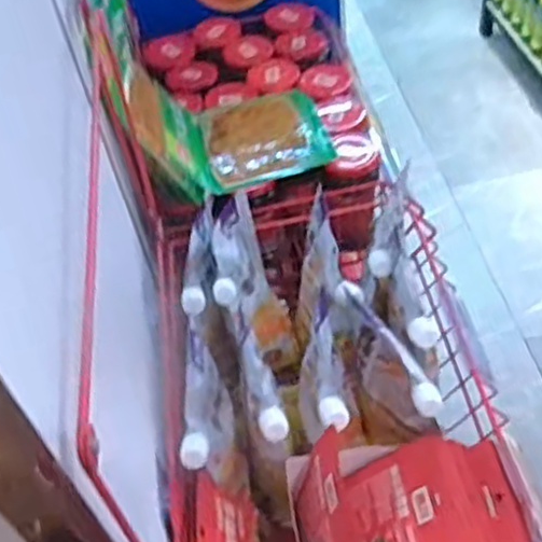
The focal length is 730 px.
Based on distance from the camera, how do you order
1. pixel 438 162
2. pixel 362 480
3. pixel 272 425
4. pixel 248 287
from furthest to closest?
pixel 438 162 → pixel 248 287 → pixel 362 480 → pixel 272 425

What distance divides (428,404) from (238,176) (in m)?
0.324

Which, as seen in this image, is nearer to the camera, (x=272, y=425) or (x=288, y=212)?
(x=272, y=425)

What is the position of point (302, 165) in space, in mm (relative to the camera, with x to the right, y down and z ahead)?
(33, -110, 759)

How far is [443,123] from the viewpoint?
90.05 inches

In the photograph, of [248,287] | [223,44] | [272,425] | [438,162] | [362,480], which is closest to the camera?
[272,425]

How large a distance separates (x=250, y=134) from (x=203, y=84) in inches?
5.07

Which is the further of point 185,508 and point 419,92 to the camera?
point 419,92

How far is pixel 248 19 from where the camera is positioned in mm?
973

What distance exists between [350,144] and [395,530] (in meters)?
0.398

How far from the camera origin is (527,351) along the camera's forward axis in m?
1.851

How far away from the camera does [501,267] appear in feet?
6.644

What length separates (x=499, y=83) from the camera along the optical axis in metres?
2.507

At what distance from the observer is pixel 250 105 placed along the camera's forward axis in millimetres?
842

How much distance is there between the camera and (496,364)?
1.911 meters

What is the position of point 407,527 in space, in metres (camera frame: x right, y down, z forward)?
(0.103, 0.193, 0.553)

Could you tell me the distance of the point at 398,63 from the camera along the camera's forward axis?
8.519 ft

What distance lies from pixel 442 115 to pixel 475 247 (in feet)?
1.801

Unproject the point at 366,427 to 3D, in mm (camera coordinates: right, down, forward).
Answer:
(88, 143, 672)

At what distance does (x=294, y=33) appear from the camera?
3.034 ft

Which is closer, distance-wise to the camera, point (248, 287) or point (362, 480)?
point (362, 480)

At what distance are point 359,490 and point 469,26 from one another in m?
2.351

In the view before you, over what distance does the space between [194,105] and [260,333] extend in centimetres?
30.5
